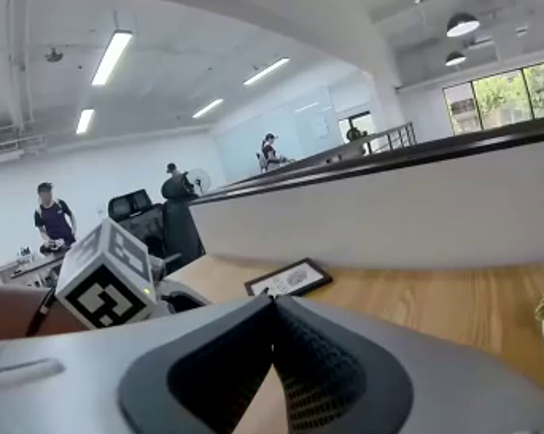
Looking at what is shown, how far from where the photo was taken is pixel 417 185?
1.479ft

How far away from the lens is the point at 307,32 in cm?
187.5

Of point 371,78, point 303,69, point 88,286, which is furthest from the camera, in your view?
point 303,69

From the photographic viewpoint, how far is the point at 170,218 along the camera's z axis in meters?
1.698

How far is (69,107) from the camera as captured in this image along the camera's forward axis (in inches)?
161.32

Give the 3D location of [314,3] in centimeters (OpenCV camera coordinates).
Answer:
(45.6, -230.4, 199.3)

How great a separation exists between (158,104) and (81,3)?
3.913 meters

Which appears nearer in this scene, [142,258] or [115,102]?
[142,258]

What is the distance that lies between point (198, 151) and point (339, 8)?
5192 millimetres

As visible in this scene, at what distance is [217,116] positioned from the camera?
5.980 m

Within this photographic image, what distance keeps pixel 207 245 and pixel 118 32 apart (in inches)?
97.09

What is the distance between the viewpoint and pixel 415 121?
18.454ft

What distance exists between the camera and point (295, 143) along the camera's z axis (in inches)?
207.60

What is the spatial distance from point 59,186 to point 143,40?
3839mm

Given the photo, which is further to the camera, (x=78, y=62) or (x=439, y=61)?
(x=439, y=61)

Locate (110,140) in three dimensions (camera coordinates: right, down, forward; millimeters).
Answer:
(-4130, -1834, 5264)

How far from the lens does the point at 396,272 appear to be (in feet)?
1.752

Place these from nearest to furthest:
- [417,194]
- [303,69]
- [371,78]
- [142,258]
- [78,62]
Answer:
1. [142,258]
2. [417,194]
3. [78,62]
4. [371,78]
5. [303,69]

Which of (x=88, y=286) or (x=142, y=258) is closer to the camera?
(x=88, y=286)

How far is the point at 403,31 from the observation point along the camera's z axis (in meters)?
4.408

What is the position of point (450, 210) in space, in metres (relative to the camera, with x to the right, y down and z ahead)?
(0.365, -0.004, 0.424)

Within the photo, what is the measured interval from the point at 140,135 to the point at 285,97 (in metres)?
3.987

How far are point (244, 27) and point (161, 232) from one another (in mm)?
4056
